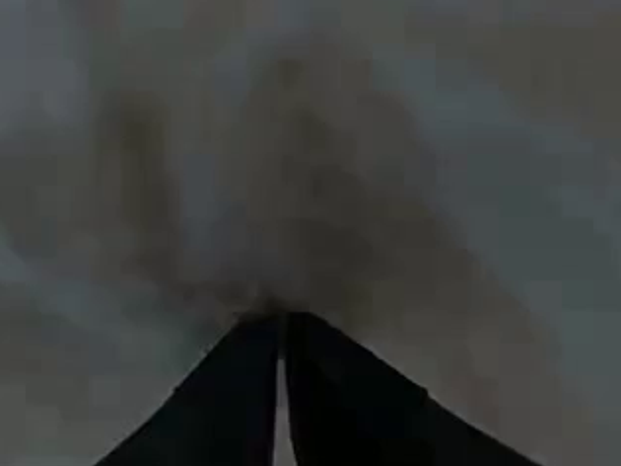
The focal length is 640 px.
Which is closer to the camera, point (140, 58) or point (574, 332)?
point (140, 58)

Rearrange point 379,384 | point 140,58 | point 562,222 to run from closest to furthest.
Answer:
point 379,384, point 140,58, point 562,222

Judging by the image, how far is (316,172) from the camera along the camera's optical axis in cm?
11.0

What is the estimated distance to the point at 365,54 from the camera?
4.24 inches

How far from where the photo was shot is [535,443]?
13.1cm

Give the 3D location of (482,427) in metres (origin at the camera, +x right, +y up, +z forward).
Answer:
(0.032, -0.037, 0.128)

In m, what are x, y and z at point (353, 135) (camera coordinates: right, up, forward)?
(0.007, 0.016, 0.110)

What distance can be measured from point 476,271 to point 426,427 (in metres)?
0.057

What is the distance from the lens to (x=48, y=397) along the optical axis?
0.355 ft

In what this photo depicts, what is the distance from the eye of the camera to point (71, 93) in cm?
9.8

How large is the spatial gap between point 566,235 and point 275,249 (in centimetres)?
5.3

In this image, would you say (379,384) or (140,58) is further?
(140,58)

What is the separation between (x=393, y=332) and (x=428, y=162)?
0.102 feet

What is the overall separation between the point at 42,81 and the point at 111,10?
0.016 metres

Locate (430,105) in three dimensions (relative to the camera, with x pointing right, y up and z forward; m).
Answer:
(0.020, 0.021, 0.112)

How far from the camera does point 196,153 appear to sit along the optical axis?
105mm

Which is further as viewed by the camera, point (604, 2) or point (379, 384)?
point (604, 2)

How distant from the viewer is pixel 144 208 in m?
0.105

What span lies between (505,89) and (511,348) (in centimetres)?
4.7

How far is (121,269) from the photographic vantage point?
10.6 cm

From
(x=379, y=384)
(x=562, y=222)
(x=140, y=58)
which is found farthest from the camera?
(x=562, y=222)

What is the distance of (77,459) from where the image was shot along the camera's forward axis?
0.367ft
